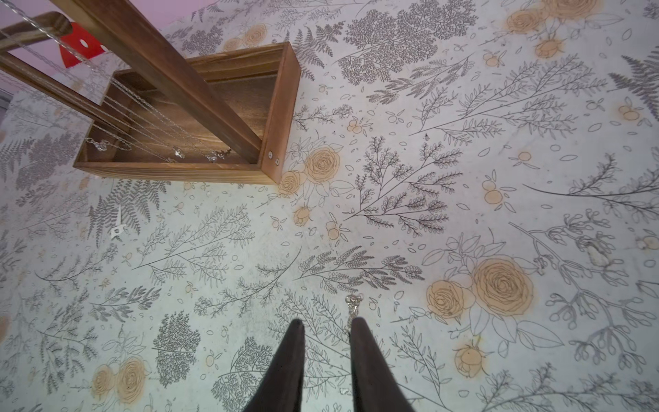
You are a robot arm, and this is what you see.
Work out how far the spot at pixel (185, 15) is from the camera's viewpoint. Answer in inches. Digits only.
14.8
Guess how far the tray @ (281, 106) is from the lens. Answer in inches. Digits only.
9.8
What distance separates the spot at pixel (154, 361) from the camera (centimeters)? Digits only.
22.3
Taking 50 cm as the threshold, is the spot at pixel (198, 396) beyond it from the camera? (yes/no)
No.
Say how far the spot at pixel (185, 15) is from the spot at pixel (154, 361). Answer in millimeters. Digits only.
461
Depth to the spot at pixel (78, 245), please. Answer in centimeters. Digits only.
28.1
